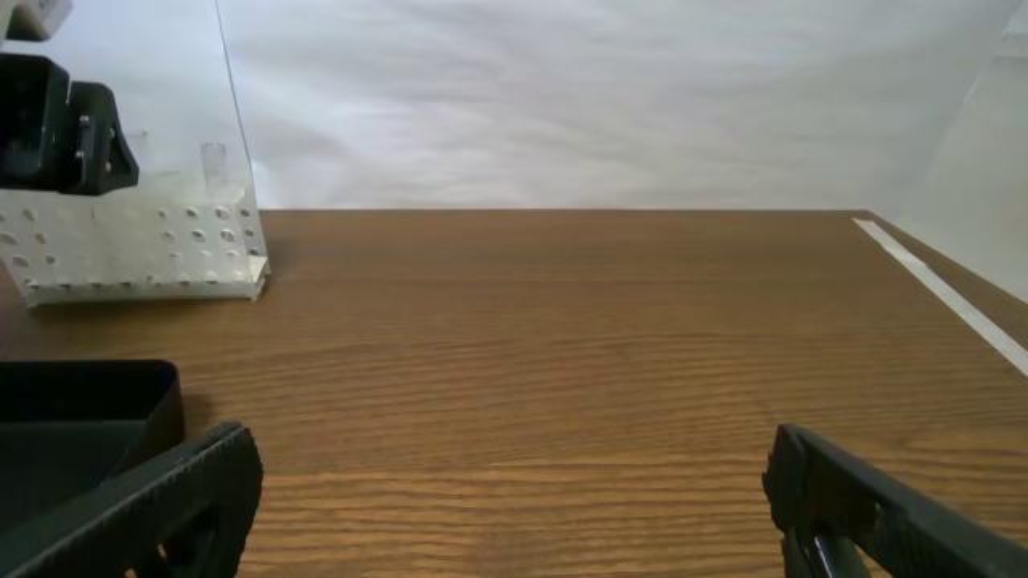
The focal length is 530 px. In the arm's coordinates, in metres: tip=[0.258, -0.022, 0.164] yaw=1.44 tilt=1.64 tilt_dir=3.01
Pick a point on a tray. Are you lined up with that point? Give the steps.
Tray: at (81, 402)
Spot straight below the gripper: below the picture
Gap right in the picture ≈ -0.265 m
Gap up in the picture ≈ 0.150 m
Picture right, in the arm's axes = (cos(yaw), sin(yaw)) = (cos(1.44), sin(1.44)) = (0.130, 0.991)
Picture up, in the arm's axes = (-sin(yaw), cos(yaw)) = (-0.991, 0.130)
Move = gap right * picture right + gap up * picture up = -0.265 * (0.130, 0.991) + 0.150 * (-0.991, 0.130) = (-0.183, -0.243) m
Goal = tip + move = (0.258, -0.022) + (-0.183, -0.243) = (0.075, -0.265) m
Distance to move = sqrt((-0.183)^2 + (-0.243)^2) = 0.304 m
Lined up (within 0.02 m)? 0.304 >= 0.02, so no
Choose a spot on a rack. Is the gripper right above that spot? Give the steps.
Rack: at (137, 249)
Spot straight below the gripper: below the picture
Gap right in the picture ≈ -0.315 m
Gap up in the picture ≈ 0.287 m
Picture right, in the arm's axes = (cos(yaw), sin(yaw)) = (cos(1.44), sin(1.44)) = (0.130, 0.991)
Picture up, in the arm's axes = (-sin(yaw), cos(yaw)) = (-0.991, 0.130)
Move = gap right * picture right + gap up * picture up = -0.315 * (0.130, 0.991) + 0.287 * (-0.991, 0.130) = (-0.325, -0.275) m
Goal = tip + move = (0.258, -0.022) + (-0.325, -0.275) = (-0.067, -0.297) m
Distance to move = sqrt((-0.325)^2 + (-0.275)^2) = 0.426 m
Lined up (within 0.02 m)? 0.426 >= 0.02, so no
